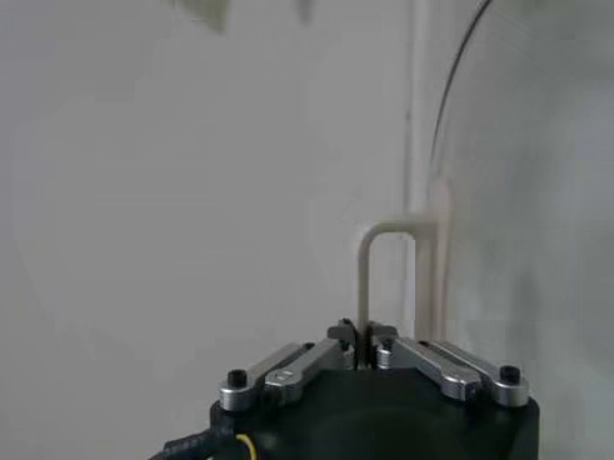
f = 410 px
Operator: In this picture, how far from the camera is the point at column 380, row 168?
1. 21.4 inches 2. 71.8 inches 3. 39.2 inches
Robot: 1. 21.4 inches
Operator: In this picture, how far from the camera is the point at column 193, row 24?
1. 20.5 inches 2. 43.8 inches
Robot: 1. 20.5 inches
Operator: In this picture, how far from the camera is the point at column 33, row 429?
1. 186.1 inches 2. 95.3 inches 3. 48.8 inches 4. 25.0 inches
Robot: 4. 25.0 inches
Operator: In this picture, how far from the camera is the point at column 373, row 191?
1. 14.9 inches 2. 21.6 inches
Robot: 2. 21.6 inches
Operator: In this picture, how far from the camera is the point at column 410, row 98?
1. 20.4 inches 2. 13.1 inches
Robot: 1. 20.4 inches
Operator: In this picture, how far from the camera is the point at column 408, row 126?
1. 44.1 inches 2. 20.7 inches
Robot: 2. 20.7 inches
